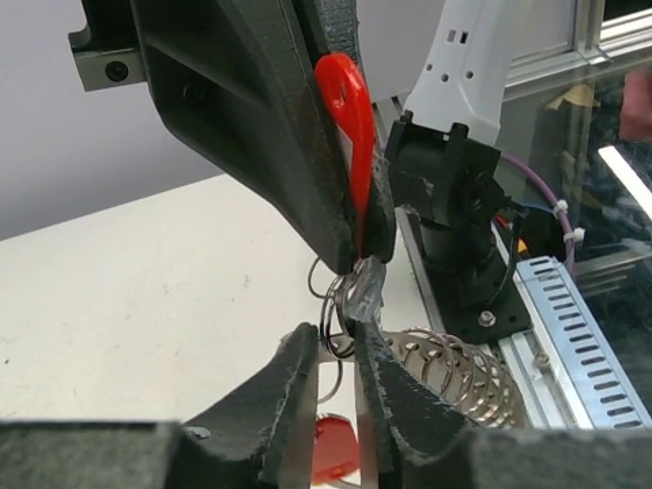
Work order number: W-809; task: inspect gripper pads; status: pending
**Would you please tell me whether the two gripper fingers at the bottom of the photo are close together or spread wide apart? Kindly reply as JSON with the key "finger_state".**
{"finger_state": "close together"}

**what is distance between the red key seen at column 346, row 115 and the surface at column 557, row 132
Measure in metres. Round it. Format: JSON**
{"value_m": 0.56}

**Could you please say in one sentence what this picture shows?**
Two dark robot grippers meet over a white surface, holding a bunch of thin metal rings with red pieces nearby.

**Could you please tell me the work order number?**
The work order number is W-809.

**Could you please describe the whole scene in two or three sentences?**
A dark gripper reaches down from the top with a bright red piece between its jaws, while a second pair of dark fingers comes up from the bottom, and thin metal rings are where they meet. Behind them is a white work surface, with a loosely coiled metal piece to the right. Further back are a white and black robot arm, a slotted light-coloured strip and a clear panel with a dark area beyond it.

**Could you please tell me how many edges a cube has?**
Twelve edges

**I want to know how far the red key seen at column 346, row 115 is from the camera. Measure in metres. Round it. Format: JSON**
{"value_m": 0.10}

